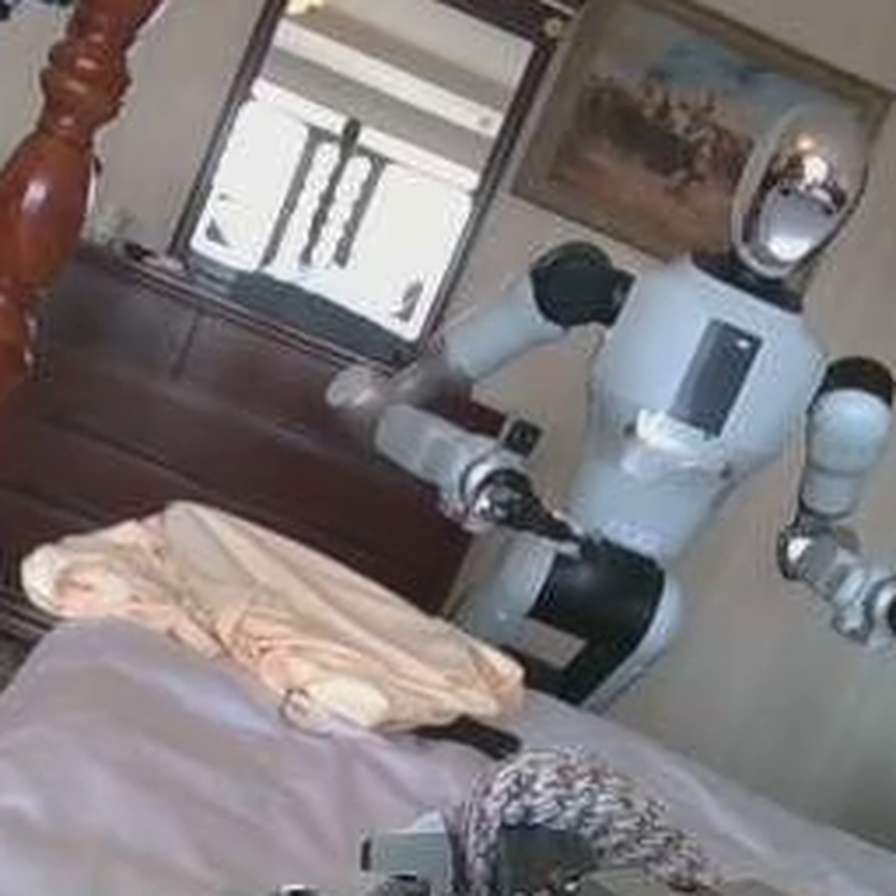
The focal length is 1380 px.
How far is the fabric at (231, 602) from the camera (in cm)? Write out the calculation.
Physical span ≈ 47.2 cm
Opposite edges: (78, 536), (499, 717)
Span in pixels = sqrt((499 - 78)^2 + (717 - 536)^2) = 458 px
Depth = focal length * physical span / span in pixels = 1380 * 47.2 / 458 = 142.2 cm
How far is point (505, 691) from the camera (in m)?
1.42
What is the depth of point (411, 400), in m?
1.94
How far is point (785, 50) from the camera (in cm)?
345.0
